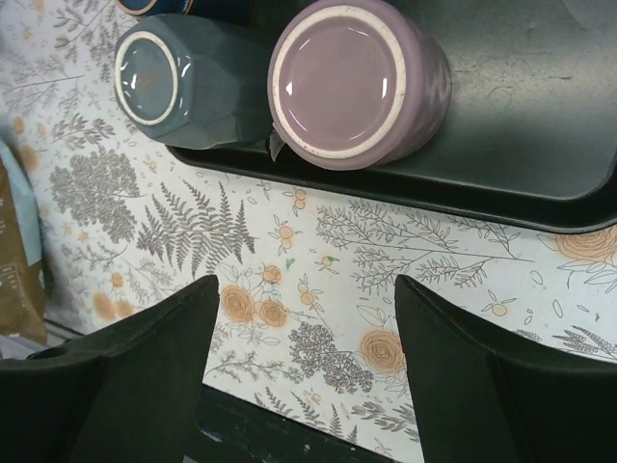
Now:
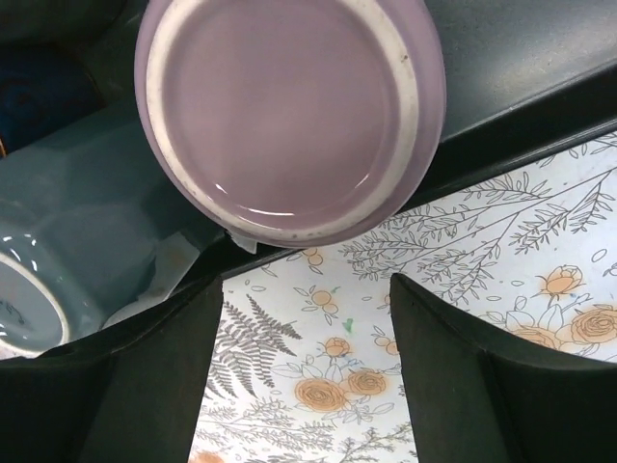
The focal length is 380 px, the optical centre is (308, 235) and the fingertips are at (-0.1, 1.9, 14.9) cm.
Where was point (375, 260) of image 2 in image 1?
[334, 228]
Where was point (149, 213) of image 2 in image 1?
[241, 94]
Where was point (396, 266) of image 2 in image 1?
[343, 240]
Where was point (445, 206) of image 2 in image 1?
[395, 220]
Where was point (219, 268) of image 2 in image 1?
[240, 166]
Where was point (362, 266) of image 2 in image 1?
[323, 227]
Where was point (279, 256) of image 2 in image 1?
[282, 179]
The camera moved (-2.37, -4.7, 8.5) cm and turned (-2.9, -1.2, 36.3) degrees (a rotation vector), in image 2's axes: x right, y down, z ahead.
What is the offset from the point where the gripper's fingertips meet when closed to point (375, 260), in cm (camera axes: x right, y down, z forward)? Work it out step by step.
Match in image 1: (334, 228)
Lens distortion: small
Without the rotation = (334, 228) rotated by (2.9, 1.2, -36.3) degrees = (326, 193)
Disparity in y = 193 - 260 = -67 px
Pixels from centre = 193 - 235 = -42 px
Depth = (focal length · move down - pixels from centre · move ahead) / disparity = (380 · (-4.7) - (-42) · 8.5) / (-67) = (-1786 - (-357)) / (-67) = -1429 / (-67) = 21.3 cm
Right of the camera = (x - centre x) · depth / focal length = (375 - 308) · 21.3 / 380 = 3.8 cm
Down from the camera = (y - centre y) · depth / focal length = (260 - 235) · 21.3 / 380 = 1.4 cm
From the fingertips = (right, down, depth) - fingertips = (3.8, 1.4, 21.3) - (-0.1, 1.9, 14.9) = (3.9, -0.5, 6.4) cm
Is that point where the fingertips would close? no
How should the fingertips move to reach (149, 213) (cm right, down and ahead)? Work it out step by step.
Match in image 1: (241, 94)
Lens distortion: small
Without the rotation = (241, 94) rotated by (2.9, 1.2, -36.3) degrees = (171, 140)
Disparity in y = 140 - 213 = -73 px
Pixels from centre = 140 - 235 = -95 px
Depth = (focal length · move down - pixels from centre · move ahead) / disparity = (380 · (-4.7) - (-95) · 8.5) / (-73) = (-1786 - (-807.5)) / (-73) = -978.5 / (-73) = 13.4 cm
Right of the camera = (x - centre x) · depth / focal length = (149 - 308) · 13.4 / 380 = -5.6 cm
Down from the camera = (y - centre y) · depth / focal length = (213 - 235) · 13.4 / 380 = -0.8 cm
From the fingertips = (right, down, depth) - fingertips = (-5.6, -0.8, 13.4) - (-0.1, 1.9, 14.9) = (-5.5, -2.7, -1.5) cm
Is that point where the fingertips would close? no
